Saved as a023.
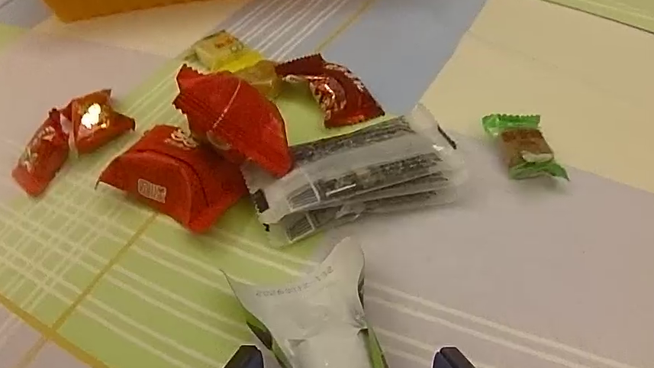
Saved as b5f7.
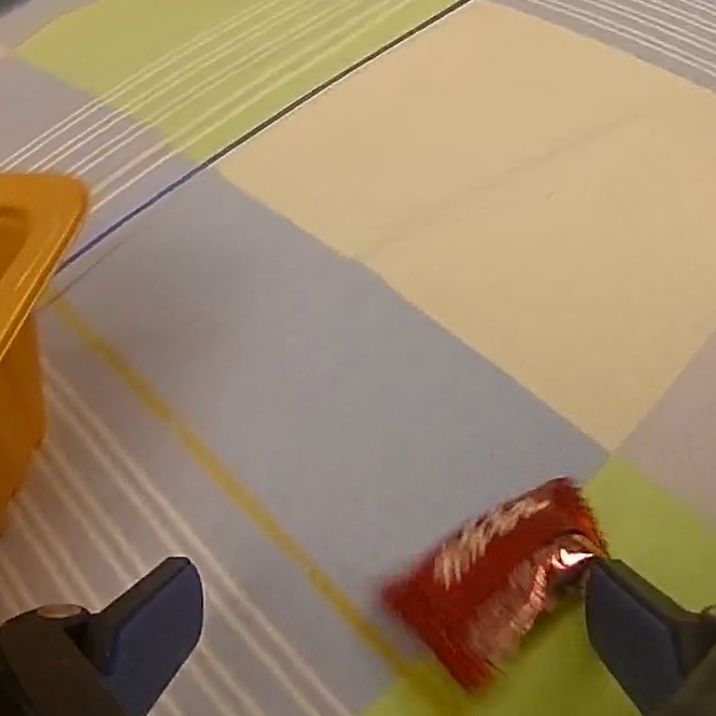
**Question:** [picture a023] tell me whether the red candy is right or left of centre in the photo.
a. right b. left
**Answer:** b. left

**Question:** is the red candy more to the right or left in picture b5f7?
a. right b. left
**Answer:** a. right

